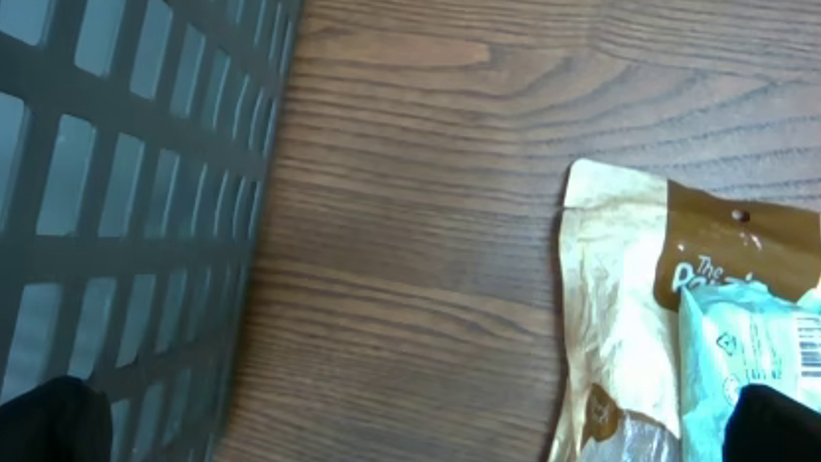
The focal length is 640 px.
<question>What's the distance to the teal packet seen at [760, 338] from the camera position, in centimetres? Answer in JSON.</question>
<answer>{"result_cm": 24.6}</answer>
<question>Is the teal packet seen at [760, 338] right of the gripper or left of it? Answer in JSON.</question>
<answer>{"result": "right"}</answer>
